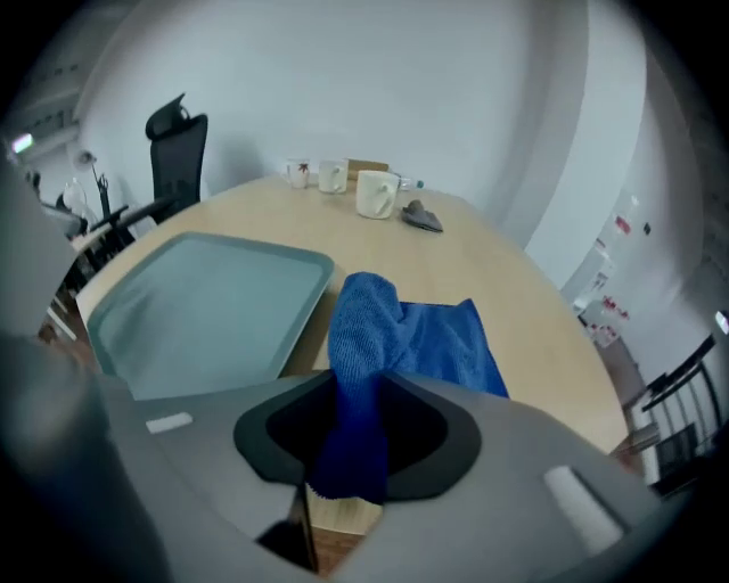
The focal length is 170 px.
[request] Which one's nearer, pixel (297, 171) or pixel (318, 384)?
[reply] pixel (318, 384)
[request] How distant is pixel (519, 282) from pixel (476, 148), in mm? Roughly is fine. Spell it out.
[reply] seven hundred seventy-six millimetres
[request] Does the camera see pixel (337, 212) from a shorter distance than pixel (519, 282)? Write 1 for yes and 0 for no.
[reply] 0
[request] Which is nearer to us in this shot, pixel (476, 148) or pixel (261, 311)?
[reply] pixel (261, 311)
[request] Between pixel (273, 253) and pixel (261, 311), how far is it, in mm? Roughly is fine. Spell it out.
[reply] one hundred millimetres
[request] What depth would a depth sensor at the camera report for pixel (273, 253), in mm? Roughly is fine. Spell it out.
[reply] two hundred eighteen millimetres
